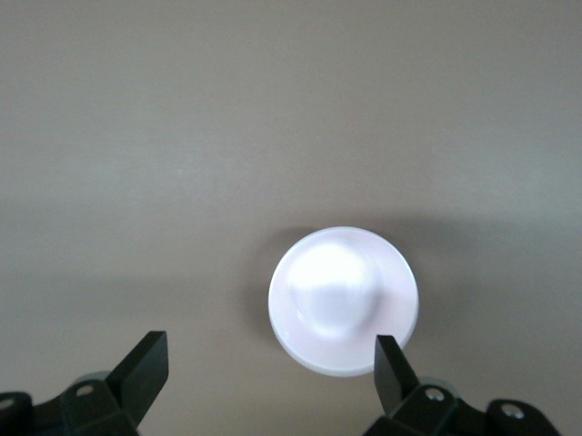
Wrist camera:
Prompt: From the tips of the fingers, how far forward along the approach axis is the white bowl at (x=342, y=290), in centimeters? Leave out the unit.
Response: 14.9

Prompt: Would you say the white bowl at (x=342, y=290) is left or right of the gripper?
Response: right

